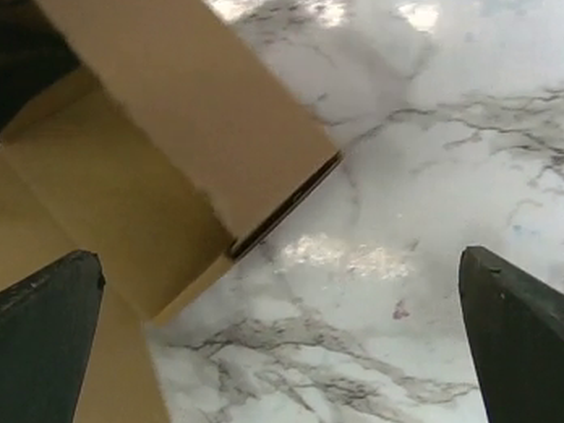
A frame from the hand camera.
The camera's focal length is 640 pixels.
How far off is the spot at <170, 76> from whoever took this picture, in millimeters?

It's roughly 205 millimeters from the lens.

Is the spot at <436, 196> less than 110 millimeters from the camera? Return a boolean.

false

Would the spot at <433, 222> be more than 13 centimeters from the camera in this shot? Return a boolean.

true

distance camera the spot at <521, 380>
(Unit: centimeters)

It's 10.8 centimeters away.

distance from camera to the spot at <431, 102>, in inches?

The depth is 10.6 inches.

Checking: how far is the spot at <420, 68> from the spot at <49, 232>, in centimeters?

About 17.6 centimeters, straight-line.

